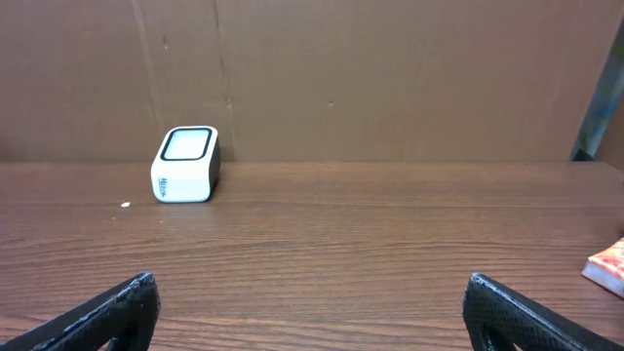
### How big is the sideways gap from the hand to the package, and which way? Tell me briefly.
From here, 0.310 meters to the right.

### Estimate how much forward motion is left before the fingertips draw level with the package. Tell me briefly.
Approx. 0.191 meters.

